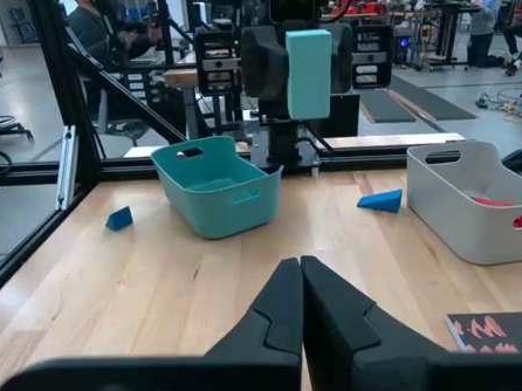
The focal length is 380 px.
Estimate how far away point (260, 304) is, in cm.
7.4
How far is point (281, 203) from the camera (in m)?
0.595
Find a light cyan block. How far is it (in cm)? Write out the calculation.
Position in the image: (307, 42)
Edges: (308, 31), (308, 118)
Apparent span = 118 - 31 = 87 px
Physical span ≈ 6.1 cm
Distance = focal length * physical span / apparent span = 380 * 6.1 / 87 = 26.6 cm
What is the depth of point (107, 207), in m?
0.608
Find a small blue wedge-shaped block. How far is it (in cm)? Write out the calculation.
Position in the image: (384, 200)
Edges: (363, 197), (401, 201)
Apparent span = sqrt((401 - 363)^2 + (201 - 197)^2) = 38 px
Physical span ≈ 5.6 cm
Distance = focal length * physical span / apparent span = 380 * 5.6 / 38 = 56.0 cm
